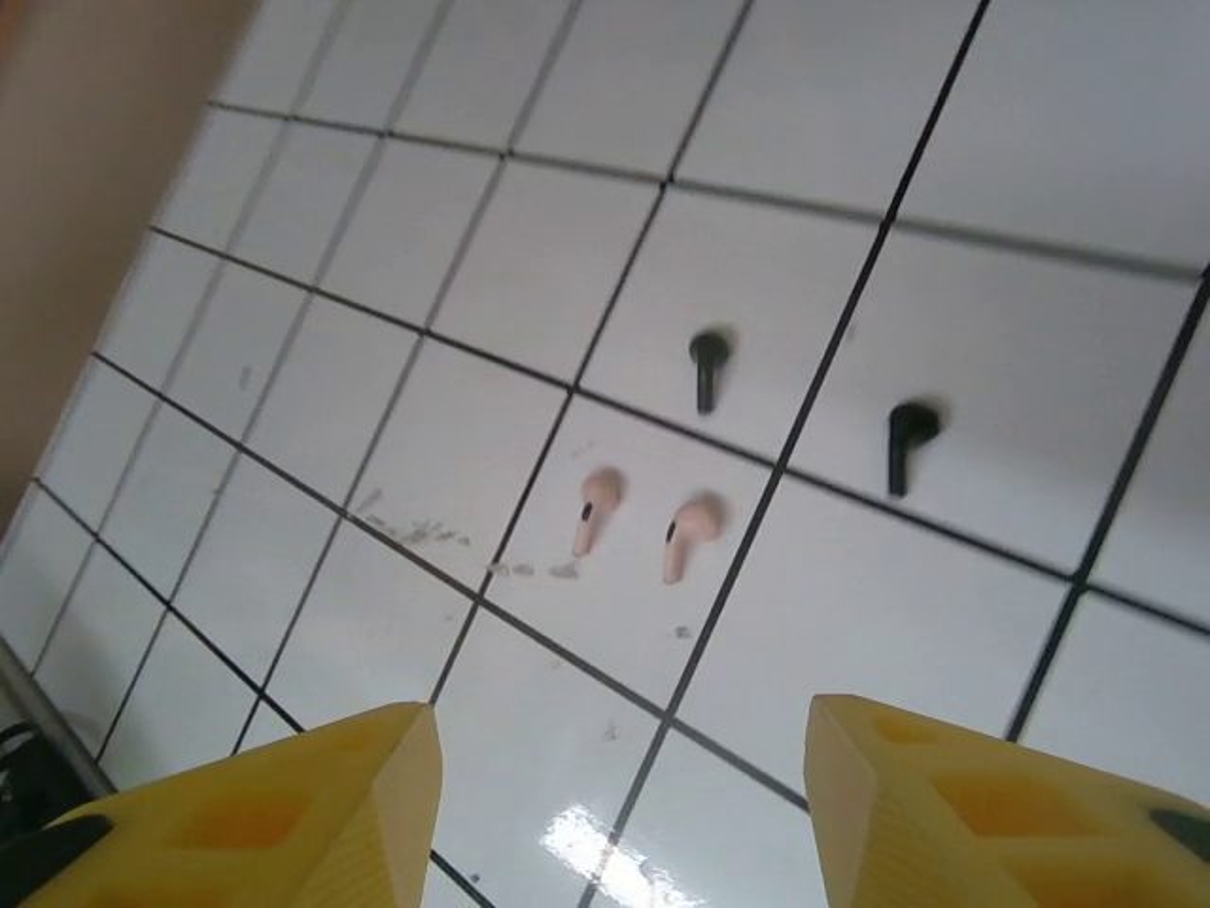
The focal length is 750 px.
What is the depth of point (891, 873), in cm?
6.7
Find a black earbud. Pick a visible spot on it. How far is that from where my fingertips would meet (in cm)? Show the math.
Where the fingertips would meet: at (621, 737), depth ~ 9.3 cm
Black earbud: at (708, 349), depth ~ 29.4 cm
Ahead = object depth - fingertip depth = 29.4 - 9.3 = 20.1 cm
Right of the fingertips ~ 3.9 cm
Down from the fingertips ~ -7.9 cm
Total distance = sqrt(ahead**2 + right**2 + down**2) = sqrt(20.1**2 + 3.9**2 + (-7.9)**2) = 21.9 cm
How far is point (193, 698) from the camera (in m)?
0.40
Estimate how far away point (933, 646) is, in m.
0.24
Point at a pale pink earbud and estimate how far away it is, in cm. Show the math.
Location: (694, 524)
Edge pixels: (664, 561), (715, 503)
Apparent size = sqrt((715 - 664)**2 + (561 - 503)**2) = 77 px
Real size ~ 2.9 cm
Distance = focal length * real size / apparent size = 750 * 2.9 / 77 = 28.2 cm
